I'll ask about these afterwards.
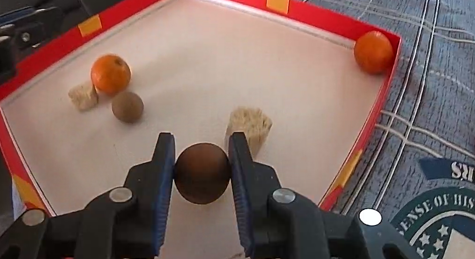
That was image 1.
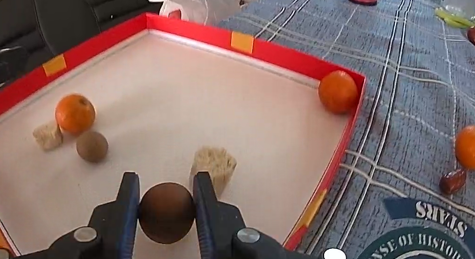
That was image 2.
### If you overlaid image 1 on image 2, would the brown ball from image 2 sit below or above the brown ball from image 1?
below

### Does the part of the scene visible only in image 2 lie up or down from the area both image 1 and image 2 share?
up

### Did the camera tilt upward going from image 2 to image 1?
no

